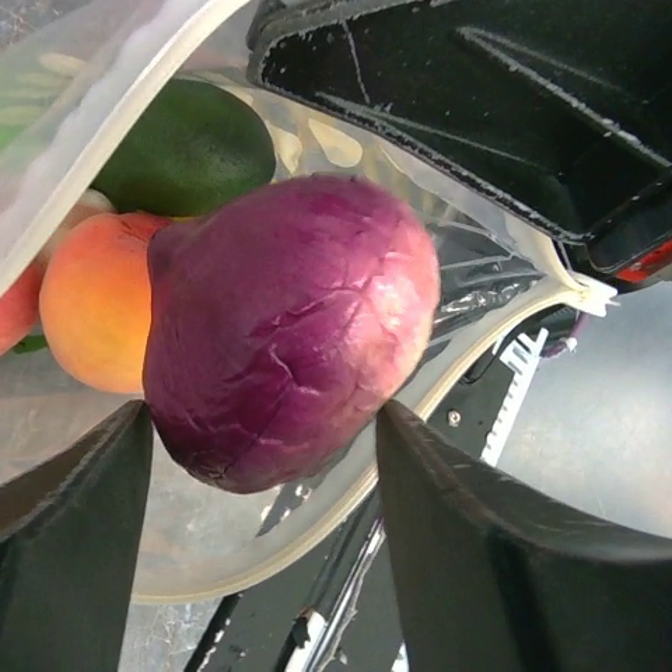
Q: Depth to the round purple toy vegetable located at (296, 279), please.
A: approximately 109mm
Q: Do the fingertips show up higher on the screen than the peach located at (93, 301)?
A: no
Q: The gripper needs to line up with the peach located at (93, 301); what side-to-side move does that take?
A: left: 62mm
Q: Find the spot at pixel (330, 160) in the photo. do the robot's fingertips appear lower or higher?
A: lower
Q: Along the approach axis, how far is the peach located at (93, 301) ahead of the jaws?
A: approximately 70mm
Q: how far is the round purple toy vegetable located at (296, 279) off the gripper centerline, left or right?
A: right: 7mm
